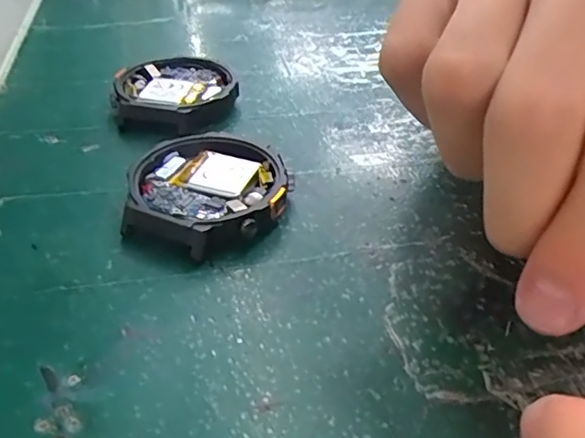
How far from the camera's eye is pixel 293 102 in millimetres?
236

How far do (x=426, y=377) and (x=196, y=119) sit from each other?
132mm

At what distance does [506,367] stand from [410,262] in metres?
0.040

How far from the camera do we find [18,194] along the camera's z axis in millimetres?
178

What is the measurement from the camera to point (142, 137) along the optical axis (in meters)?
0.208

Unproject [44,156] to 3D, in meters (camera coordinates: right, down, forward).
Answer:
(-0.089, -0.023, 0.198)

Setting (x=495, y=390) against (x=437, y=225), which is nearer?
(x=495, y=390)

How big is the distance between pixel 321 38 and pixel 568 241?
20.9 cm

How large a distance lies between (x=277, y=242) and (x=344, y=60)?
0.461 feet

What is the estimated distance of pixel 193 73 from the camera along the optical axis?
9.36 inches

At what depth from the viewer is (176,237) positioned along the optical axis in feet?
0.507

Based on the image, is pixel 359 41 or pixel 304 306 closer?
pixel 304 306

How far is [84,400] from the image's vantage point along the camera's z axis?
0.121 metres

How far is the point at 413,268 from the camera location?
0.156 m

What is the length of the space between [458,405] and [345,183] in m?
0.088

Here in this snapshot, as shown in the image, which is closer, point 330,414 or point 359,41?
point 330,414

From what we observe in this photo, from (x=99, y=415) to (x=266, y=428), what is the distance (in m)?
0.036

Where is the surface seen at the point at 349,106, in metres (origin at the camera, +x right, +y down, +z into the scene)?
(0.024, -0.048, 0.233)

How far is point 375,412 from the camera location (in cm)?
12.1

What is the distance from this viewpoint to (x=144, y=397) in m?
0.122

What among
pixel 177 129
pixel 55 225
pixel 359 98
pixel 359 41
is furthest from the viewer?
pixel 359 41

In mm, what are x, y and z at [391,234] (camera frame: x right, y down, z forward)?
(30, 5, 167)

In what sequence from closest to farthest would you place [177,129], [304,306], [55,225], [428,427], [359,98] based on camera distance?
[428,427]
[304,306]
[55,225]
[177,129]
[359,98]
